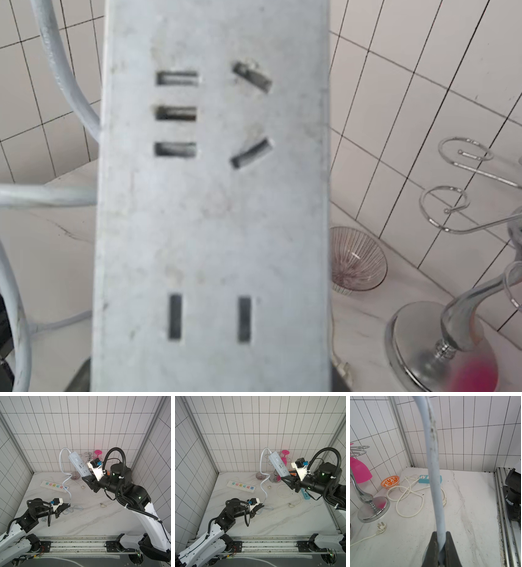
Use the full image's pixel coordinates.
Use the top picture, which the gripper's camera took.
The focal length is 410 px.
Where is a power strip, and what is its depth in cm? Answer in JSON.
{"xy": [213, 193], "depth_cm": 7.4}
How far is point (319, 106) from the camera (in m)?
0.075
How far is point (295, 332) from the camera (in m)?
0.072
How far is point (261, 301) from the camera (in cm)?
7.3
